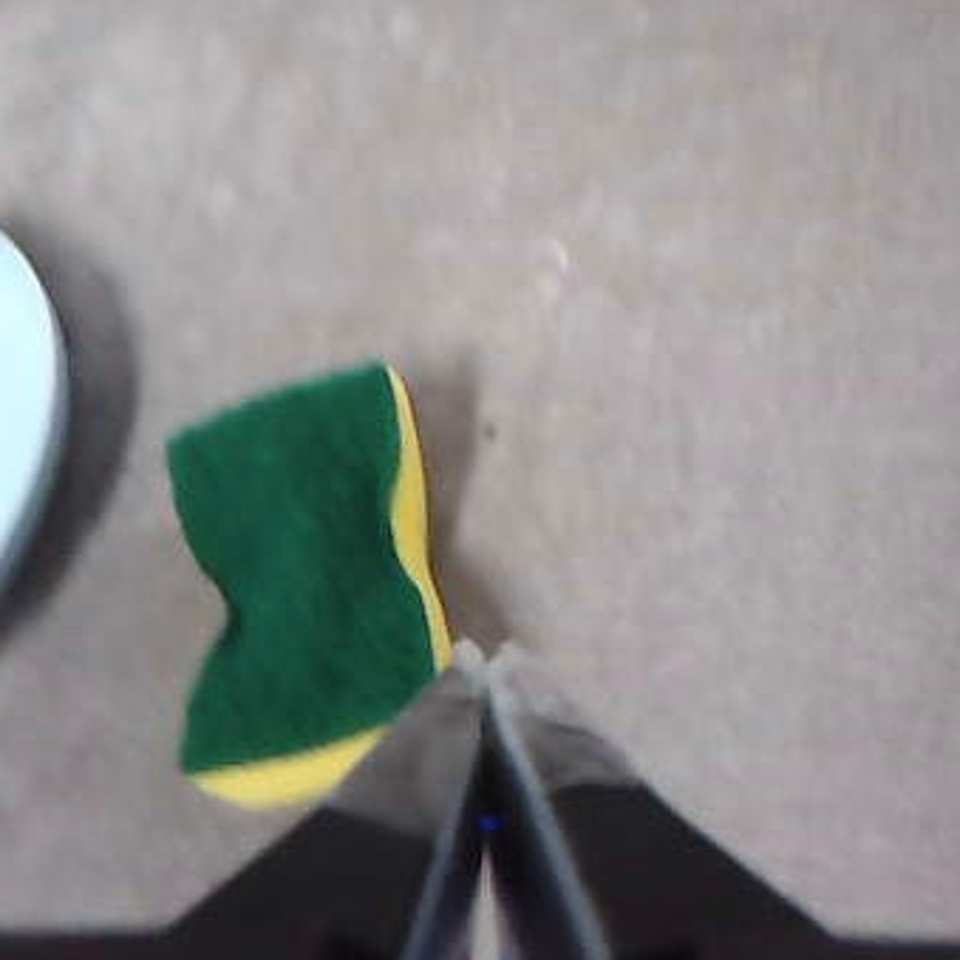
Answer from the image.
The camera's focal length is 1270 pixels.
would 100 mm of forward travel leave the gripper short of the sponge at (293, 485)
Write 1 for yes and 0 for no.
1
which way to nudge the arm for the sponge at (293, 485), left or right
It's left for the sponge at (293, 485).
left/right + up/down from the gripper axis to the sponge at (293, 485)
Shift 50 mm to the left and 56 mm down.
